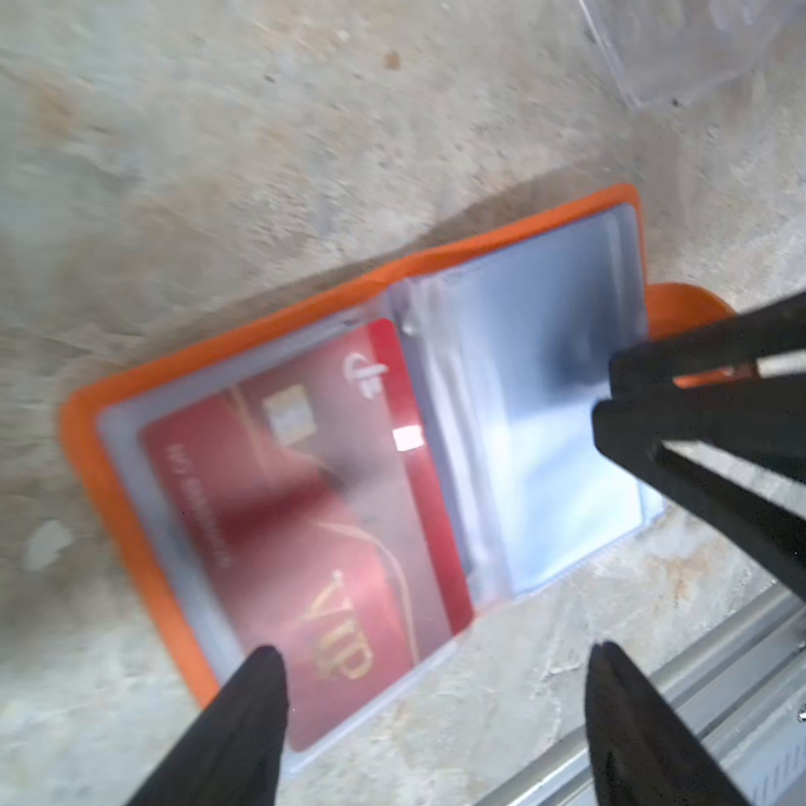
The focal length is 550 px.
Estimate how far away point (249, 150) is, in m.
0.11
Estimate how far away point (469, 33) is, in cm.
13.4
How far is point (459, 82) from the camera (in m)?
0.13
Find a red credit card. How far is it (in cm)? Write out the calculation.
Location: (295, 466)
Edge pixels: (215, 592), (438, 483)
Size in the image = √((438 - 215)² + (592 - 483)²) = 248 px
Physical size ≈ 5.3 cm
Depth = focal length × physical size / size in the image = 550 × 5.3 / 248 = 11.8 cm
